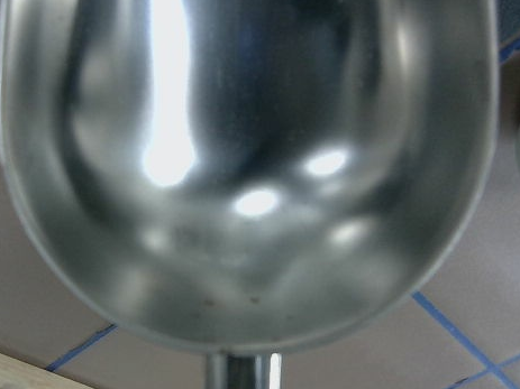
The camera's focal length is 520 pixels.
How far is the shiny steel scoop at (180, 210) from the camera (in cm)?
12.6
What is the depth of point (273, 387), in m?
0.112
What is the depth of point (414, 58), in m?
0.124
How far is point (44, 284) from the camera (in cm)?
47.1
